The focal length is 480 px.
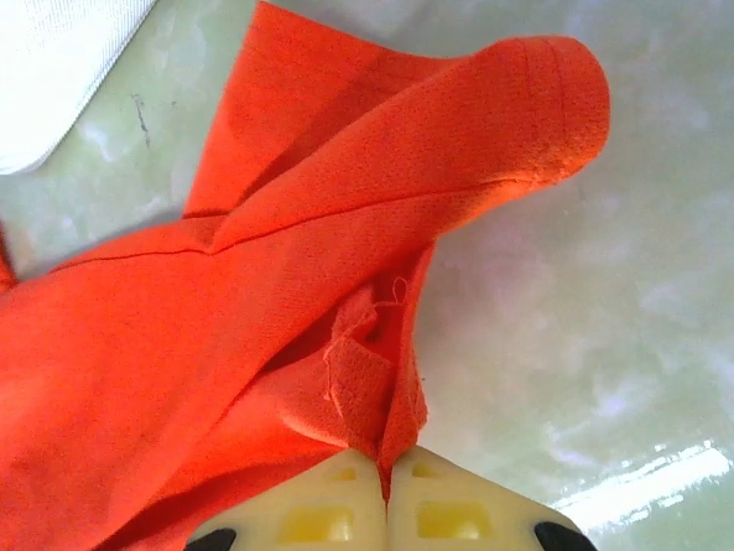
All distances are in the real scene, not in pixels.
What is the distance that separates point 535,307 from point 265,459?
0.13m

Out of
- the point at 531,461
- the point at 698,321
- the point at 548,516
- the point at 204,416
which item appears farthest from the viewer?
the point at 204,416

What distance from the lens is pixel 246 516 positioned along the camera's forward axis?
0.218 feet

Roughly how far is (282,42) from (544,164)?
117 millimetres

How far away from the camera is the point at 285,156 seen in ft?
0.65

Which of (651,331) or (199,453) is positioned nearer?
(651,331)

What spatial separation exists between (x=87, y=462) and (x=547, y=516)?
0.911ft

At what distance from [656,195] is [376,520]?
5.37 inches

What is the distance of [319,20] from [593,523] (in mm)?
218

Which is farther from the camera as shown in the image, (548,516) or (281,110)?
(281,110)

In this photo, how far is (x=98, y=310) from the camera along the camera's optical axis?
253 millimetres

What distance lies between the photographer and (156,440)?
23.6 cm

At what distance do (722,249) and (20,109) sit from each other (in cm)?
30.1

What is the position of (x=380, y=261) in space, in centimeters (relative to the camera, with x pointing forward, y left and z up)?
(16.2, -0.5, 0.5)

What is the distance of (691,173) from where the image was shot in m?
0.14

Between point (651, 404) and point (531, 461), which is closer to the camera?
point (651, 404)

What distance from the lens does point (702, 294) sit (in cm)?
14.7

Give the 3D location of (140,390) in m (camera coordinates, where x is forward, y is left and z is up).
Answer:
(0.244, 0.115, -0.058)

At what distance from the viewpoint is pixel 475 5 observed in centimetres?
16.7

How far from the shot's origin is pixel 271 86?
0.644 ft

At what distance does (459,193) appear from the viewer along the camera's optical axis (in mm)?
149

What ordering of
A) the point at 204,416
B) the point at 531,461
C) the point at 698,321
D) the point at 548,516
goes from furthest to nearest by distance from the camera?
the point at 204,416
the point at 531,461
the point at 698,321
the point at 548,516

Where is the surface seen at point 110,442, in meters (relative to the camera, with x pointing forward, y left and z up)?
(0.255, 0.136, -0.089)
